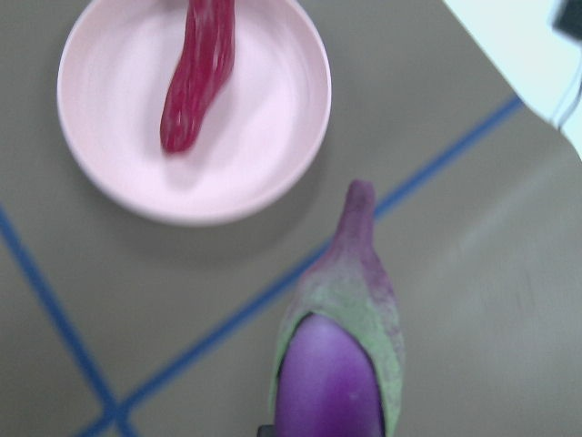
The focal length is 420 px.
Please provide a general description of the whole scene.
A purple eggplant with a green and purple cap appears in the foreground, near a pale pinkish dish holding an elongated red item that resembles a pepper. The surface beneath is grey and marked with intersecting blue lines, and a white area is visible in the upper right corner.

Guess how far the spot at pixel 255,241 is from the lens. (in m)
About 0.32 metres from the camera.

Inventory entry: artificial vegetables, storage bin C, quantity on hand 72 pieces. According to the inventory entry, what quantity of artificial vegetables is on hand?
The quantity on hand is 72 pieces.

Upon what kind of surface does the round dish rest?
A plain grey surface marked with lines

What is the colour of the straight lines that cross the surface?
Blue

